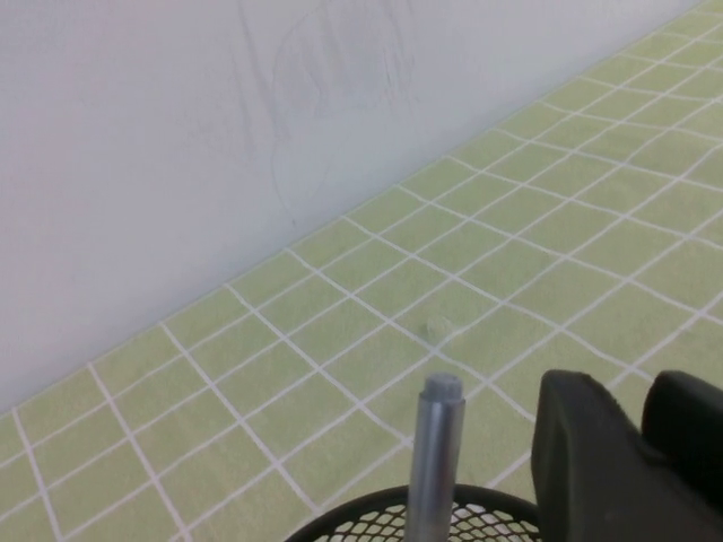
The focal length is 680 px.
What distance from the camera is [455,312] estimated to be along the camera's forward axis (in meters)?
0.364

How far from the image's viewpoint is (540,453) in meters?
0.109

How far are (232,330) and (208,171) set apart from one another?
0.337ft

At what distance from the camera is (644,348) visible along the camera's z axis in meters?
0.308

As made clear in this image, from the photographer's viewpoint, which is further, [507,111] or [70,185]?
[507,111]

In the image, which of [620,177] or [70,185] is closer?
[70,185]

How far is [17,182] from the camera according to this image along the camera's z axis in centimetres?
37.3

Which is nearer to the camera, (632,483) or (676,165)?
(632,483)

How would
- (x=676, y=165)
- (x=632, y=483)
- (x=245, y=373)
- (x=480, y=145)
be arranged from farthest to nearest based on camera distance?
(x=480, y=145) > (x=676, y=165) > (x=245, y=373) > (x=632, y=483)

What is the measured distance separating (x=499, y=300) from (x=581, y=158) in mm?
148

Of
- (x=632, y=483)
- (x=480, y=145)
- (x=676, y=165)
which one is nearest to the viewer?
(x=632, y=483)

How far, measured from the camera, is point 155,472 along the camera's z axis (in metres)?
0.332

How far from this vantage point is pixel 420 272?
40.0 centimetres

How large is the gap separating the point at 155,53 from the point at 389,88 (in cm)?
16.4

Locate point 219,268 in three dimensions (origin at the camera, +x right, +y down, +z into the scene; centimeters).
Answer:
(-9.1, -0.8, 46.1)

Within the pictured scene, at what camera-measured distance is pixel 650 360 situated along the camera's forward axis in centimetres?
30.1

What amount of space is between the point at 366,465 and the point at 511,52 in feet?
1.180

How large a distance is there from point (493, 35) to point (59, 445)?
0.400 meters

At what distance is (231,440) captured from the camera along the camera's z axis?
1.097 feet

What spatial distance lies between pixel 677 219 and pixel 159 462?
29.8cm

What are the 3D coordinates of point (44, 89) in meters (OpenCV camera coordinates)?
(-0.163, -0.100, 0.363)

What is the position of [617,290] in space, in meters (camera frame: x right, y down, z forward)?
(0.130, 0.005, 0.342)

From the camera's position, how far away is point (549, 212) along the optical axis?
1.353 ft
